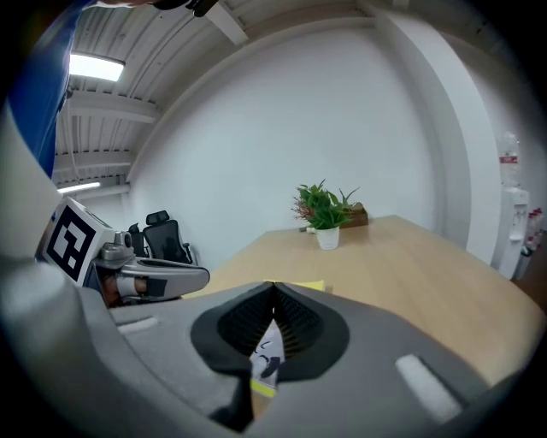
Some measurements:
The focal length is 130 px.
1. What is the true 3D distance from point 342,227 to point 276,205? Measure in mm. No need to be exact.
521 mm
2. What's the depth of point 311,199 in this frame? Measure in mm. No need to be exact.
481 mm
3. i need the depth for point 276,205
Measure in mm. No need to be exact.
1022 mm
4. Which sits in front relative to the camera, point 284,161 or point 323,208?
point 323,208
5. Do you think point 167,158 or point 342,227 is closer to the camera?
point 342,227
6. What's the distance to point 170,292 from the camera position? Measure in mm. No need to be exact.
104 mm
